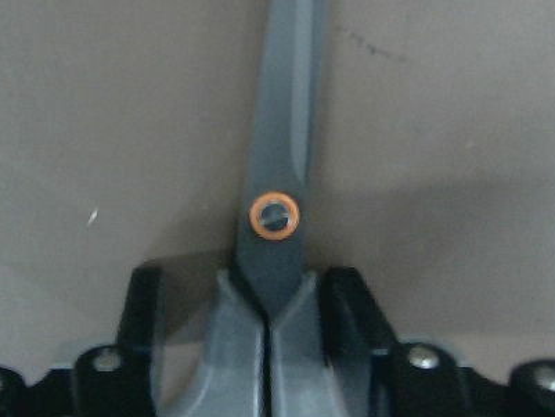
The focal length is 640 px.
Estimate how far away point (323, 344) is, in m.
0.148
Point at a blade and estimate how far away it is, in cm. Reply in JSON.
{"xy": [269, 266], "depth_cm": 14.5}
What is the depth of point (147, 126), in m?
0.141
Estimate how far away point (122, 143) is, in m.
0.142
